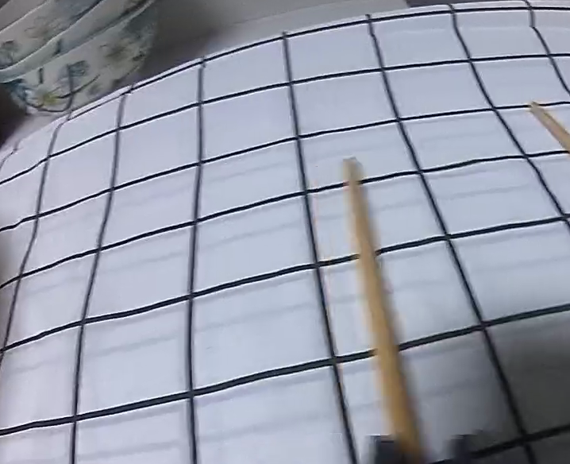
**Question:** Which is farther from the spot the photo was taken from, the spot at pixel (417, 56) or the checked cloth located at (179, 291)?
**Answer:** Of the spot at pixel (417, 56) and the checked cloth located at (179, 291), the one farther from the camera is the spot at pixel (417, 56).

**Question:** quick check: the wooden chopstick located at (375, 305) or the spot at pixel (340, 226) closer to cam?
**Answer:** When the wooden chopstick located at (375, 305) and the spot at pixel (340, 226) are compared by distance to the camera, the closer is the wooden chopstick located at (375, 305).

**Question:** What's the range from the camera to the spot at pixel (206, 206)? (Unit: inches)
**Answer:** Relative to the camera, the spot at pixel (206, 206) sits at a depth of 8.3 inches.

**Question:** What's the straight distance from the wooden chopstick located at (375, 305) over to the checked cloth located at (179, 291)? (Unit: inches)
**Answer:** Measured point to point, the wooden chopstick located at (375, 305) and the checked cloth located at (179, 291) are 2.9 inches apart.

**Question:** Pick the nearer of the spot at pixel (529, 272) and the spot at pixel (281, 203).
**Answer:** Comparing how far the spot at pixel (529, 272) and the spot at pixel (281, 203) are from the camera, the nearer is the spot at pixel (529, 272).

